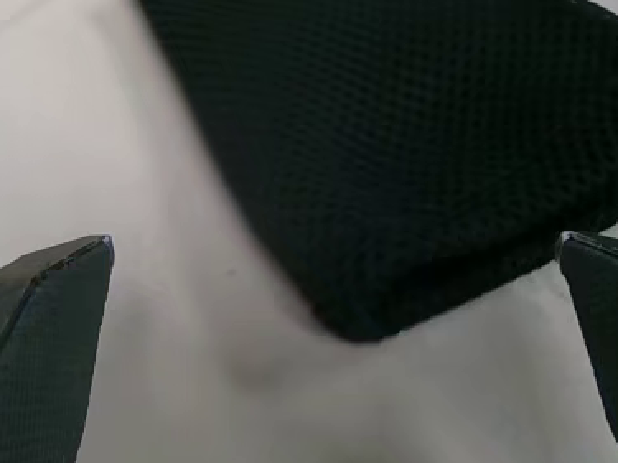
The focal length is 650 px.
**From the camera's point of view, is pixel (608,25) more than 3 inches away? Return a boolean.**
true

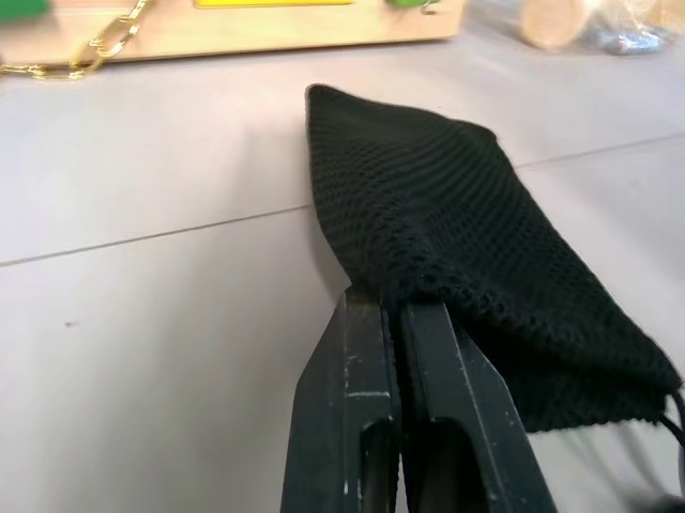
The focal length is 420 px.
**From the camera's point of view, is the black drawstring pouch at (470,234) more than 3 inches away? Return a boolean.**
true

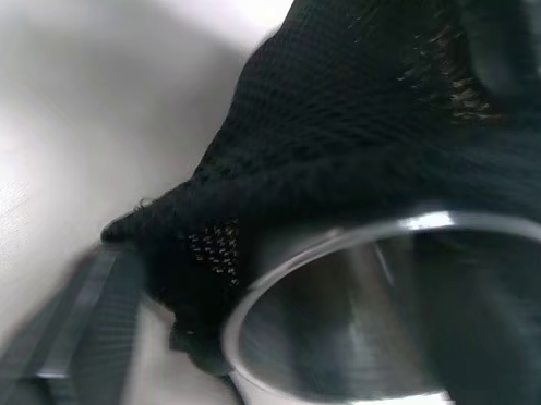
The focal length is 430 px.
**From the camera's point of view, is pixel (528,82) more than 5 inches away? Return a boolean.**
false

